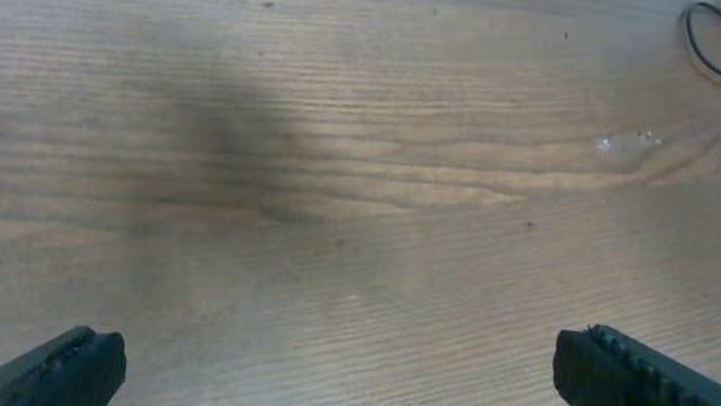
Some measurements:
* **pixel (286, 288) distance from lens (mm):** 290
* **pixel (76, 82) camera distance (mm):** 289
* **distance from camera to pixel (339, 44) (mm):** 371
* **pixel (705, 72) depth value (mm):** 534
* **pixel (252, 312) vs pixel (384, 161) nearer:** pixel (252, 312)
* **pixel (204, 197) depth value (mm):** 292
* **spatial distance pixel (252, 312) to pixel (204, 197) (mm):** 77
